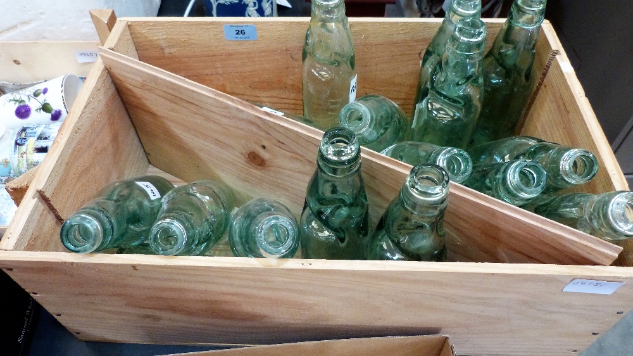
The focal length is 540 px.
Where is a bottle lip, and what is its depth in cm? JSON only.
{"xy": [75, 233], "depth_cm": 44.3}
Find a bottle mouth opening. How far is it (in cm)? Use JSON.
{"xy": [428, 180], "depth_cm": 40.7}
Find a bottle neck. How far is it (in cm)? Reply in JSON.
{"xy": [338, 152], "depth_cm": 41.8}
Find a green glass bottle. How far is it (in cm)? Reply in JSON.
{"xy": [335, 202], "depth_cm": 46.7}
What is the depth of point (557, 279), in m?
0.406
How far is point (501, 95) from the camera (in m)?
0.590
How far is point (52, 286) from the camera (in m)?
0.461
